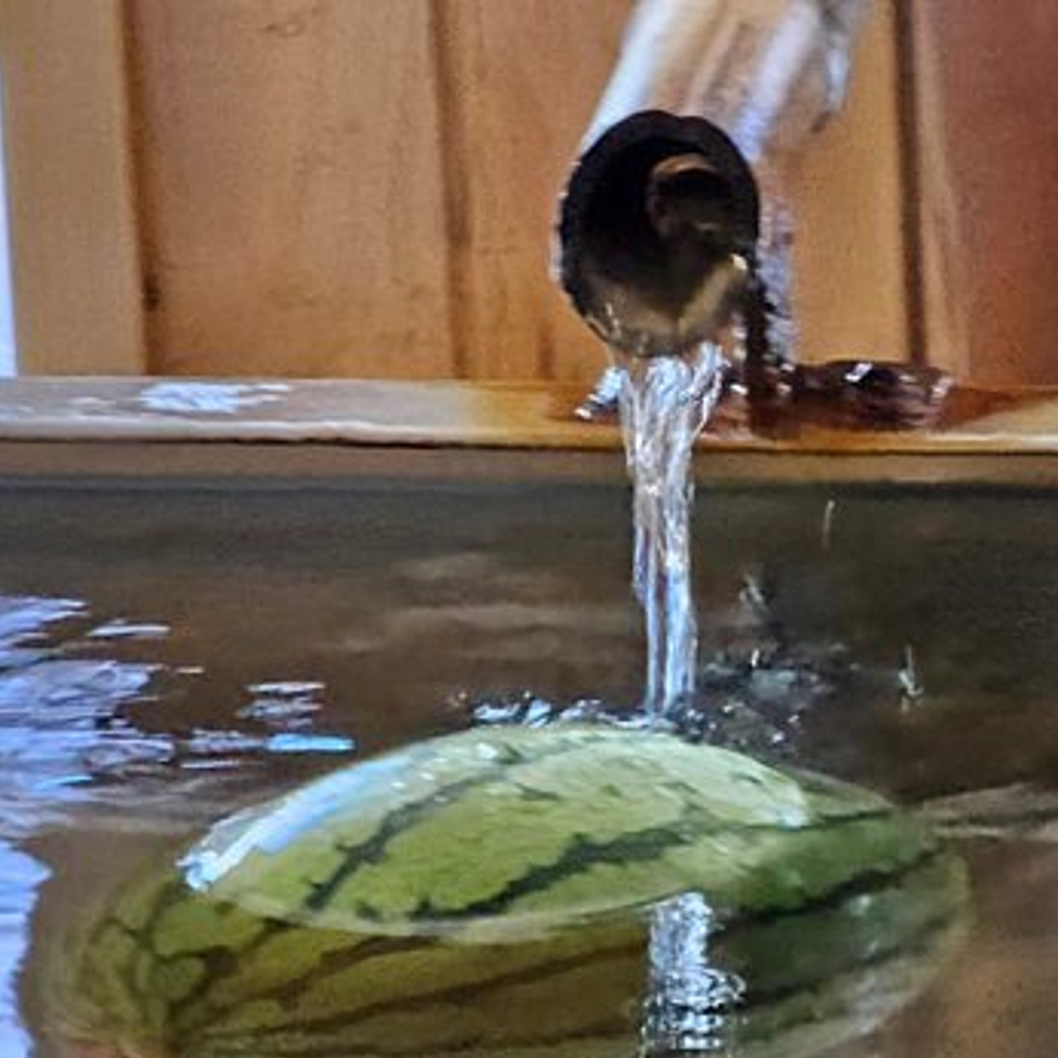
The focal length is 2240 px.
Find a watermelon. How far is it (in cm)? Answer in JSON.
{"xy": [506, 934], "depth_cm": 78.2}
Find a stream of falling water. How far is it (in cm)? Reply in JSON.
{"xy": [665, 503], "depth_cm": 92.9}
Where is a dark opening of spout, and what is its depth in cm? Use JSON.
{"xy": [658, 233], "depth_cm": 82.7}
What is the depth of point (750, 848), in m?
0.84
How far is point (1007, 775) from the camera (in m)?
0.91
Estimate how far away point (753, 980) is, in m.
0.77
